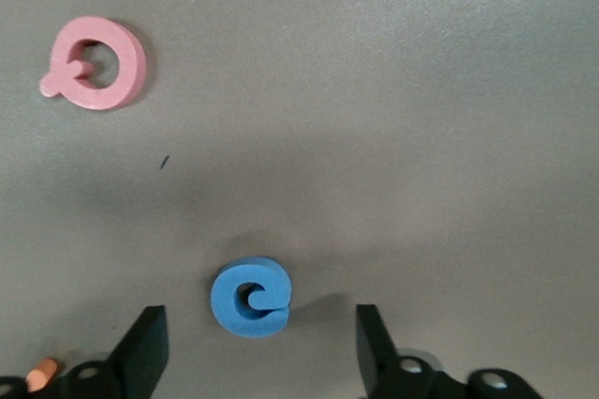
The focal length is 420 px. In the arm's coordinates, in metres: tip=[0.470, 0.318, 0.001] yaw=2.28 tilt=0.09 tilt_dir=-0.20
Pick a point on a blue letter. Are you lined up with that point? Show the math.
Blue letter: at (252, 297)
Where the gripper would land: (260, 320)
Error right in the image ~ -0.002 m
Error up in the image ~ 0.010 m
Image right, in the arm's axes = (cos(yaw), sin(yaw)) = (cos(2.28), sin(2.28)) = (-0.651, 0.759)
Image up, in the arm's axes = (-sin(yaw), cos(yaw)) = (-0.759, -0.651)
Move = error right * image right + error up * image up = -0.002 * (-0.651, 0.759) + 0.010 * (-0.759, -0.651) = (-0.006, -0.008) m
Target = tip + move = (0.470, 0.318) + (-0.006, -0.008) = (0.464, 0.310) m
Distance to move = sqrt((-0.006)**2 + (-0.008)**2) = 0.010 m
Lined up (within 0.02 m)? 0.010 < 0.02, so yes
